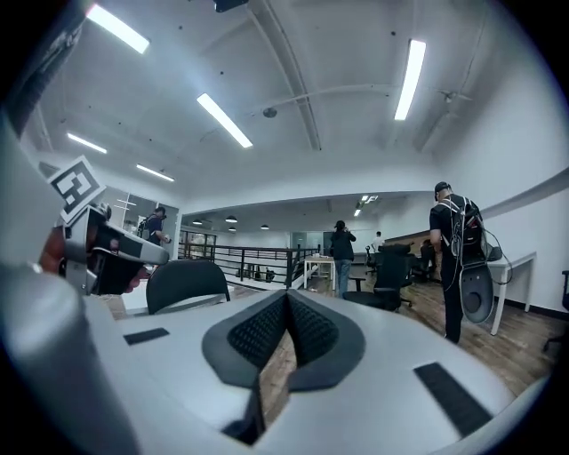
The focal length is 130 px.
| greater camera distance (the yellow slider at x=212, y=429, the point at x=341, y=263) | yellow slider not visible |
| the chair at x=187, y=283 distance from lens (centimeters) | 55.8 |
